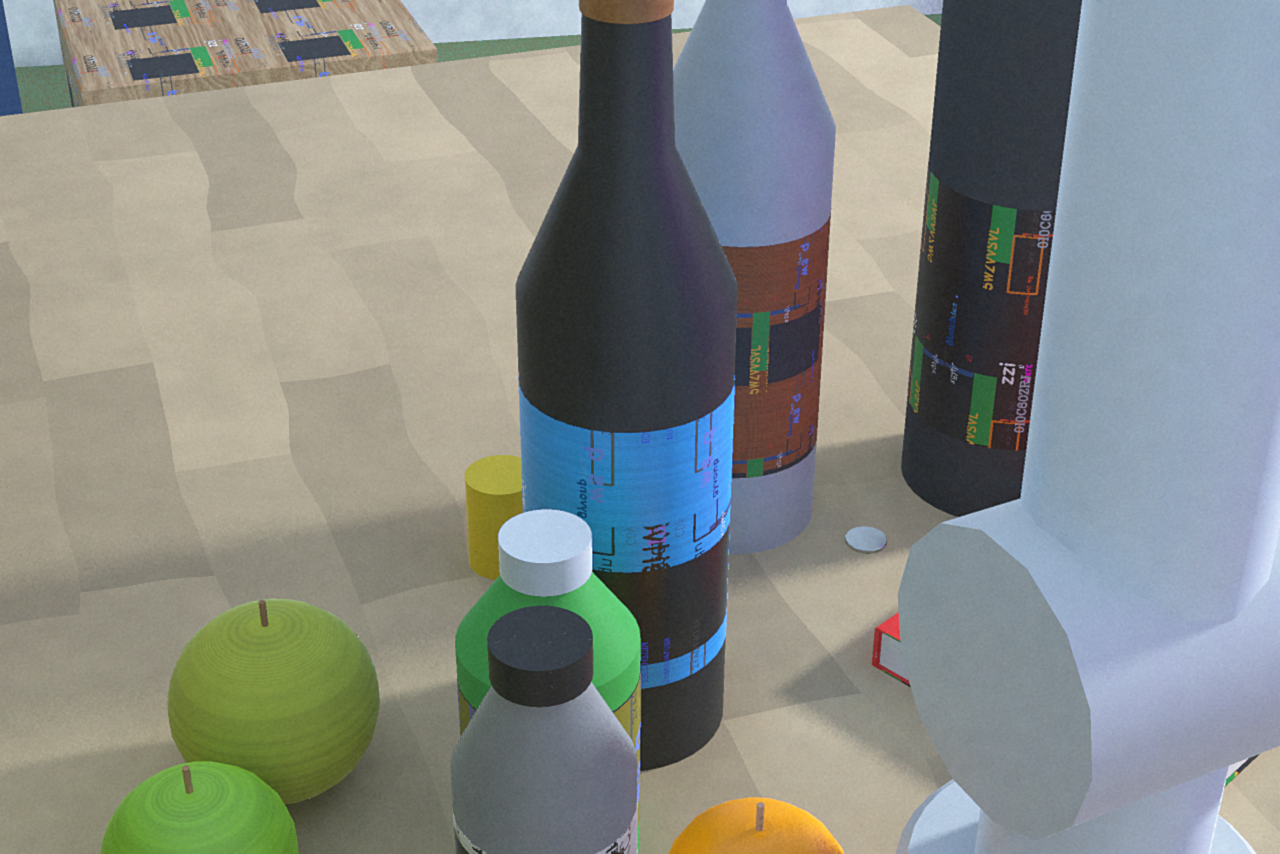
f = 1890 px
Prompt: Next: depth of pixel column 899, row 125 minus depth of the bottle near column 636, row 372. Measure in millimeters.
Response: 623mm

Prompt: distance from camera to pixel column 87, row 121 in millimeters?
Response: 1245mm

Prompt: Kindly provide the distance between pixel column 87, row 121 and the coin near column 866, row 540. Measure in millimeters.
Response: 667mm

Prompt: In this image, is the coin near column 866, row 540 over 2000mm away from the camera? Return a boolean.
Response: false

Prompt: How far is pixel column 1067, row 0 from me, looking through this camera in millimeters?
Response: 729mm

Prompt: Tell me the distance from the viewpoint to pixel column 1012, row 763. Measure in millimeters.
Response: 545mm

